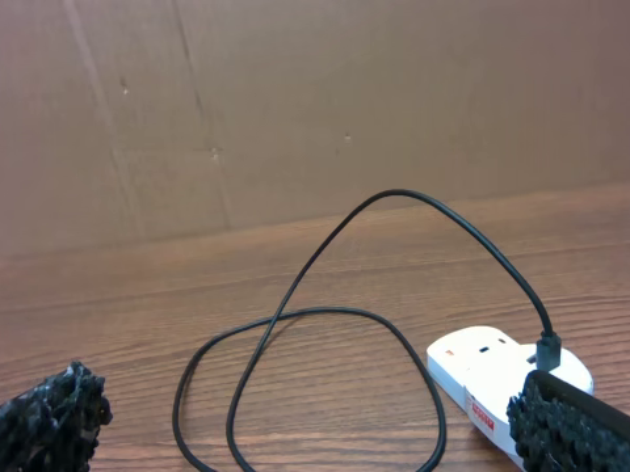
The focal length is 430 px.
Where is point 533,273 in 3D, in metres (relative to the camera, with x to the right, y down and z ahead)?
(0.224, 0.038, 0.435)

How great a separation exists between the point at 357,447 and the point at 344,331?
0.12 metres

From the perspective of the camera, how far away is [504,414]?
9.25 inches

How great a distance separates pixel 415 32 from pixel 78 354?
536 mm

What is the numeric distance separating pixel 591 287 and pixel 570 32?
1.092 feet

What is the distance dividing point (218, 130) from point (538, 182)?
463 mm

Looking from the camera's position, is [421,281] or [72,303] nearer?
[421,281]

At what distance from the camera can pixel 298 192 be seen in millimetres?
629

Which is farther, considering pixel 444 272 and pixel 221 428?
pixel 444 272

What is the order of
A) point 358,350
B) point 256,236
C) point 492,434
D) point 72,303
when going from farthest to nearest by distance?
point 256,236 > point 72,303 > point 358,350 > point 492,434

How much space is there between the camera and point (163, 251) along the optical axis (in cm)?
62.0

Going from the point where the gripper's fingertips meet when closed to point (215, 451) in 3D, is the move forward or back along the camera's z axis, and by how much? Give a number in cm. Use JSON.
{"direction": "forward", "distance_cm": 20.6}

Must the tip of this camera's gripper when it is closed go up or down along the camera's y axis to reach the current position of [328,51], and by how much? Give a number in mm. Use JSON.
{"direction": "up", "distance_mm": 273}

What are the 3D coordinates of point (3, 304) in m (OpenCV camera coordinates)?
(-0.403, 0.089, 0.546)

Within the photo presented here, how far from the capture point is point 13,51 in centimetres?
56.3

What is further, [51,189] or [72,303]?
[51,189]

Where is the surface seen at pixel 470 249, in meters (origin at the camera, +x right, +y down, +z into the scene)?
(0.181, 0.016, 0.495)

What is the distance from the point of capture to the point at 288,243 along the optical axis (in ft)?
1.90

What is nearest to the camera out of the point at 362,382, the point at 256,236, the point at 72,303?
the point at 362,382

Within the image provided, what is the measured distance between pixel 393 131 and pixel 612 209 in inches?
11.60

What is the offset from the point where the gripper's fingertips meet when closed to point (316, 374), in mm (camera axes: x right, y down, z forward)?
(2, 80, 258)

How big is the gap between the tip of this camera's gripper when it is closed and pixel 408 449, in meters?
0.22

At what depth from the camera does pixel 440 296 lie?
42.4 centimetres

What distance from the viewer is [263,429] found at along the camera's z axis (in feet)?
1.02

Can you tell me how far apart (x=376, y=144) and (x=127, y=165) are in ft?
1.19

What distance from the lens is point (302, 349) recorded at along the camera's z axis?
1.261 ft

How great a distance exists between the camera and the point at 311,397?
13.09 inches
